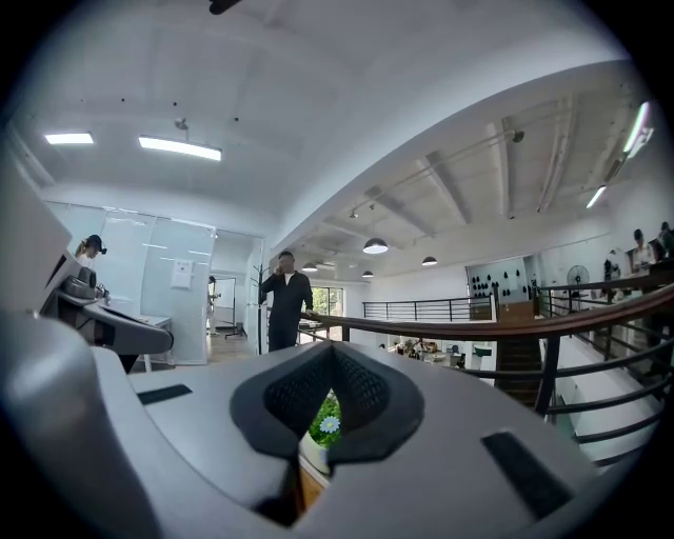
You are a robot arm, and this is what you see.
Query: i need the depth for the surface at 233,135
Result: The surface at 233,135 sits about 1.89m away.
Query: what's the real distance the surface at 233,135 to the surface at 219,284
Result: Roughly 3.99m in a straight line.
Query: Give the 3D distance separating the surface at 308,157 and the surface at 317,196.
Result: About 1.06m apart.
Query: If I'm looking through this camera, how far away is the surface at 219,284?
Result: Roughly 4.15m.
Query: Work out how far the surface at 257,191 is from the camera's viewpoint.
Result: Looks like 3.09m.
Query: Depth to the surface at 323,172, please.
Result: Roughly 1.78m from the viewpoint.
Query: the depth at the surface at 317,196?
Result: It's 1.83m away.
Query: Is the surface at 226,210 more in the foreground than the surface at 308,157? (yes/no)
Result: no
